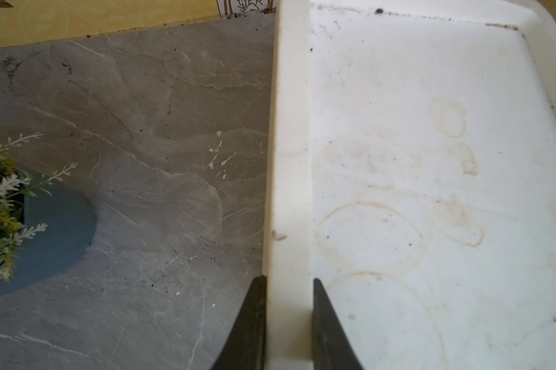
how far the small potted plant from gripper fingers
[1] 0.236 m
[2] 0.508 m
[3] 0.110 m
[1] 0.236 m
